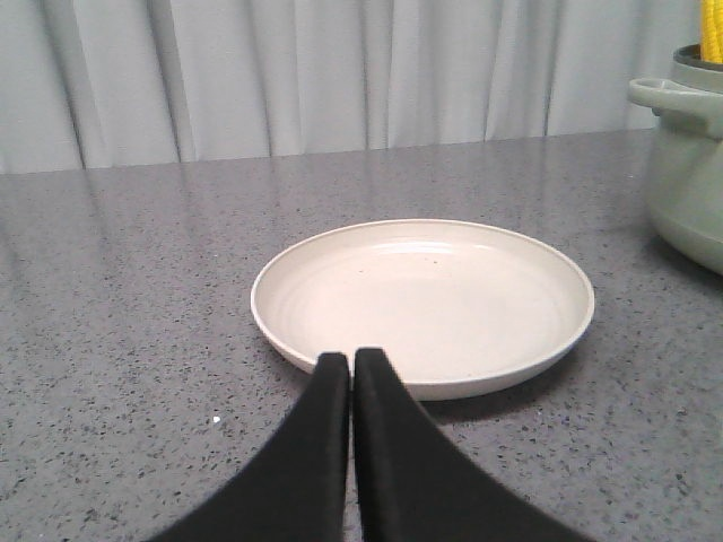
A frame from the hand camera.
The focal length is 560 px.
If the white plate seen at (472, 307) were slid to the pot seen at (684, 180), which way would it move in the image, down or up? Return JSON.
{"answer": "up"}

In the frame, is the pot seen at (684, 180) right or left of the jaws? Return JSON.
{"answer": "right"}

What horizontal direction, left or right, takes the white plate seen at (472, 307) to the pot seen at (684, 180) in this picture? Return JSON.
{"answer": "right"}

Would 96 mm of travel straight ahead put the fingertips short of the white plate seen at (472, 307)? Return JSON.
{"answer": true}

